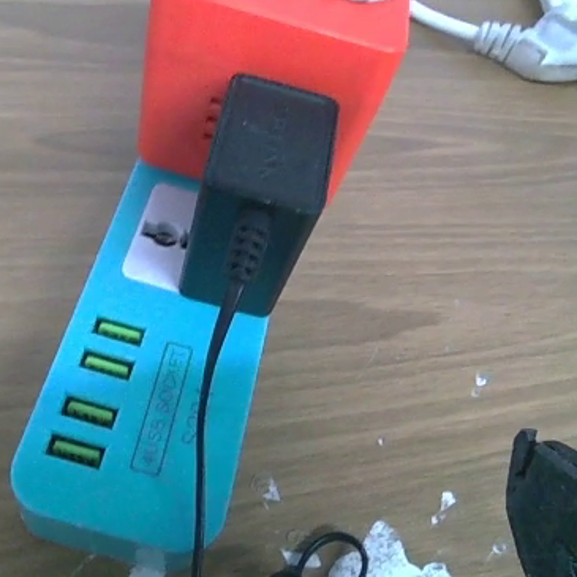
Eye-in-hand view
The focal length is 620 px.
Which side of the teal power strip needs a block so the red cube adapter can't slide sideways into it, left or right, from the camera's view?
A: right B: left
A: right
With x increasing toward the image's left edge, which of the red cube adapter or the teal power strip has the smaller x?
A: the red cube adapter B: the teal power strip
A: the red cube adapter
